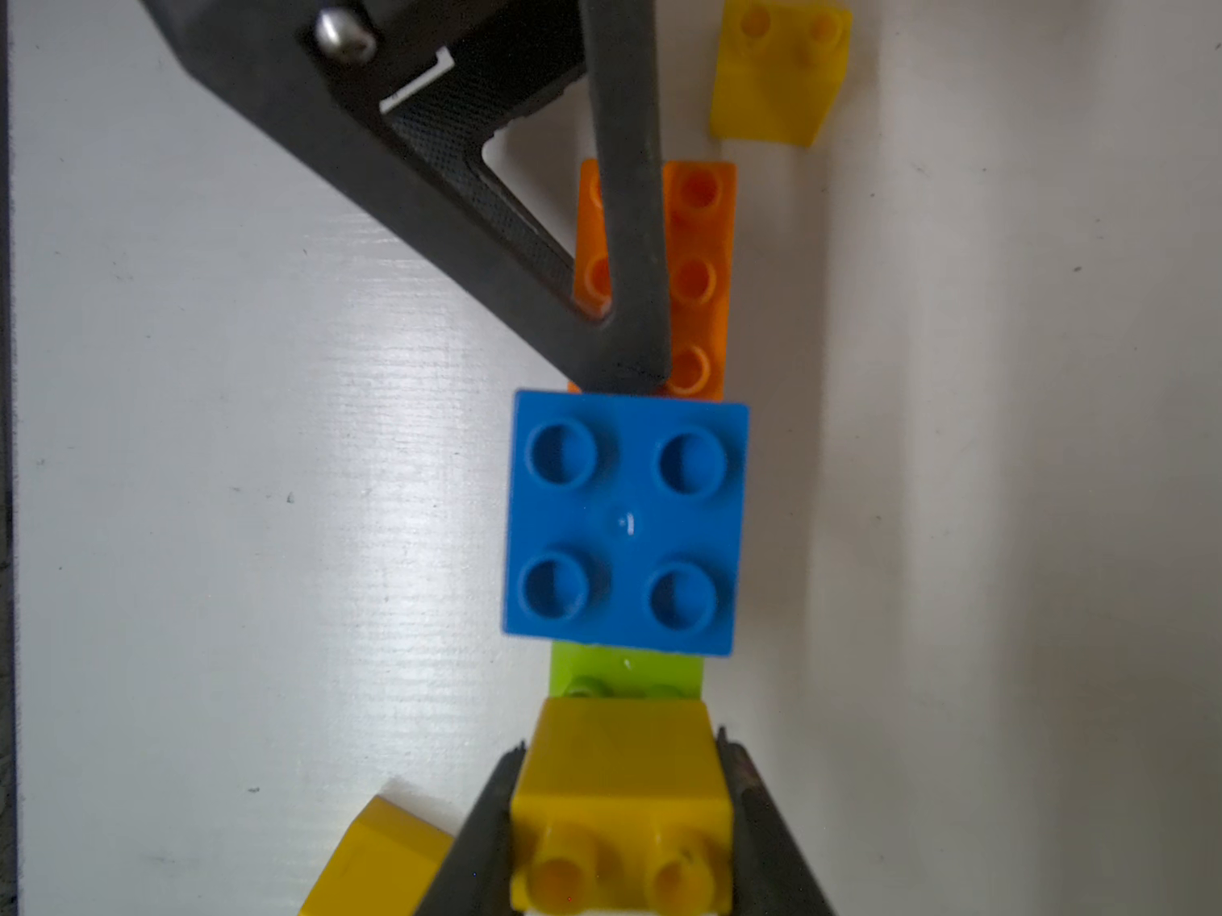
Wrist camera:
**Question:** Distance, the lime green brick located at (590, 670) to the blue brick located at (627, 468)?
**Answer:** A string stretched from the lime green brick located at (590, 670) to the blue brick located at (627, 468) would measure 5 centimeters.

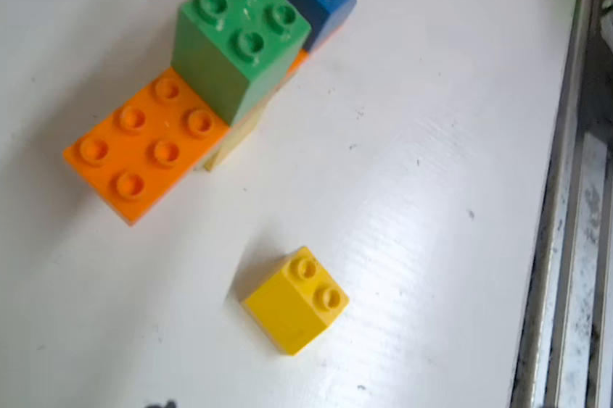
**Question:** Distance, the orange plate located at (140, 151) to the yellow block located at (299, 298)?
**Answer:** A string stretched from the orange plate located at (140, 151) to the yellow block located at (299, 298) would measure 9 centimeters.

